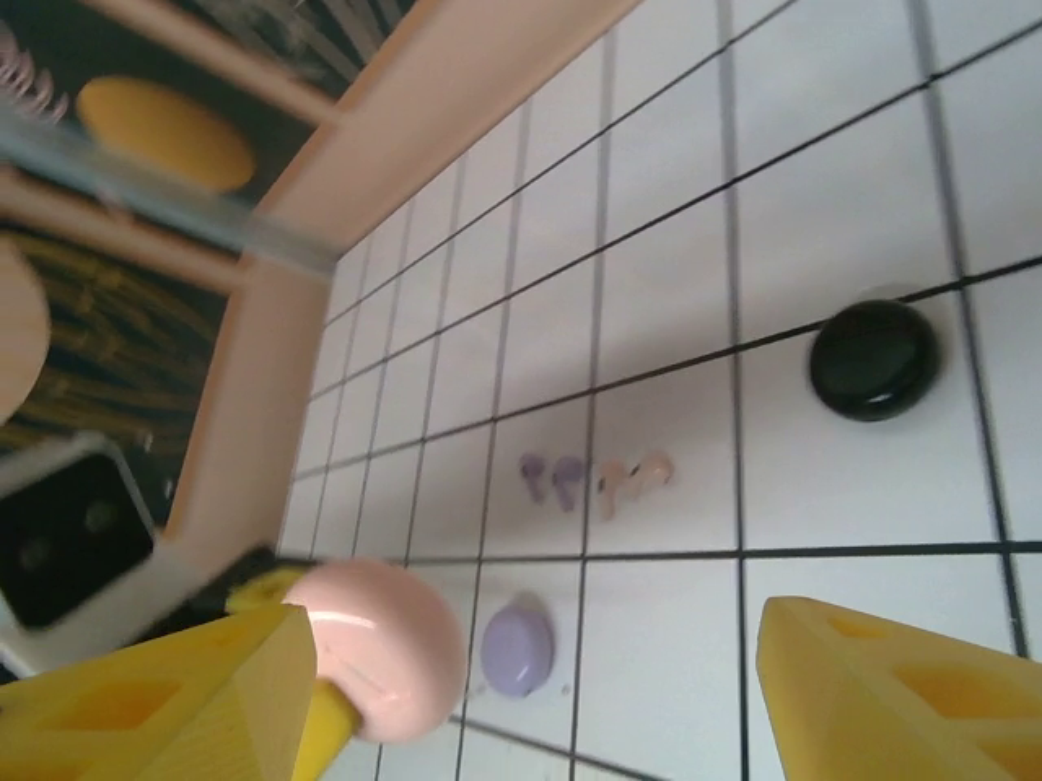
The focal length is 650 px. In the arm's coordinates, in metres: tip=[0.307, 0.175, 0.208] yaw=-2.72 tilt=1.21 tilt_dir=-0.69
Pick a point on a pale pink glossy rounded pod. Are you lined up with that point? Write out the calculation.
Pale pink glossy rounded pod: at (388, 635)
Where the gripper would land if lowered vertically: (1013, 699)
Error right in the picture ≈ -0.061 m
Error up in the picture ≈ 0.009 m
Picture right, in the arm's axes = (cos(yaw), sin(yaw)) = (cos(-2.72), sin(-2.72)) = (-0.912, -0.409)
Picture up, in the arm's axes = (-sin(yaw), cos(yaw)) = (0.409, -0.912)
Move = error right · picture right + error up · picture up = -0.061 · (-0.912, -0.409) + 0.009 · (0.409, -0.912) = (0.059, 0.017) m
Goal = tip + move = (0.307, 0.175) + (0.059, 0.017) = (0.366, 0.192) m
Distance to move = √(0.059² + 0.017²) = 0.061 m
Lined up (within 0.02 m)? 0.061 ≥ 0.02, so no
